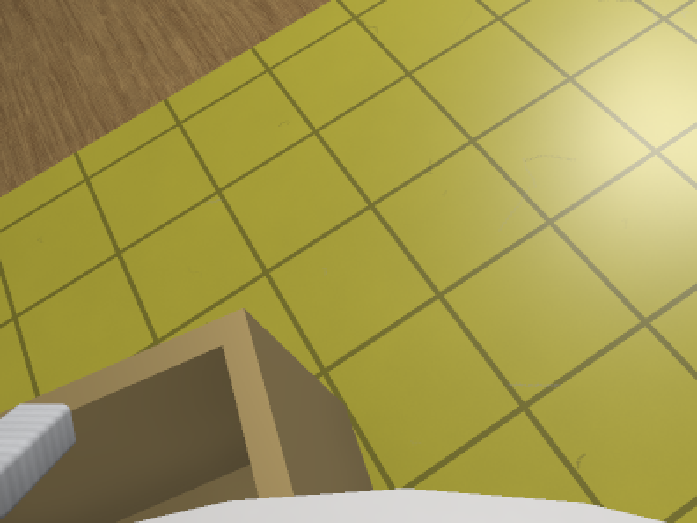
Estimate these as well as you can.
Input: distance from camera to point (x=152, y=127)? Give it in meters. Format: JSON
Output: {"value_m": 0.294}
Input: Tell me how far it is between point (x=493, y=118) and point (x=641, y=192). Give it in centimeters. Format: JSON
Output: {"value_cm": 6.6}
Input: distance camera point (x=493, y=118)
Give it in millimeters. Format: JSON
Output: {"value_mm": 245}
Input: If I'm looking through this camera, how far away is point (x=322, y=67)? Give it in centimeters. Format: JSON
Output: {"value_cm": 28.4}
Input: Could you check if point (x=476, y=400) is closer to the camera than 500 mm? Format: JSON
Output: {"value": true}
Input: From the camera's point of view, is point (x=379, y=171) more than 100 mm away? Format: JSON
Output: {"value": true}
